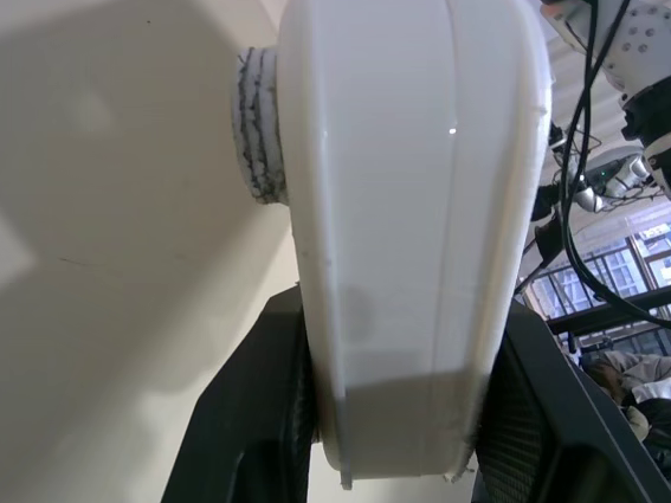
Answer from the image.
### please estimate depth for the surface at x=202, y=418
approximately 0.061 m

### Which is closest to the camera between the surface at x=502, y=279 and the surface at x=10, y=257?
the surface at x=502, y=279

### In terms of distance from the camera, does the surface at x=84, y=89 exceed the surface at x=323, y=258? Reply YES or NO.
YES

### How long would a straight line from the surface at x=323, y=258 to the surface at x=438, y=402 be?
approximately 0.028 m

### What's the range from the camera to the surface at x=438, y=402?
approximately 0.068 m

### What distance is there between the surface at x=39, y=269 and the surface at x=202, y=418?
approximately 0.068 m

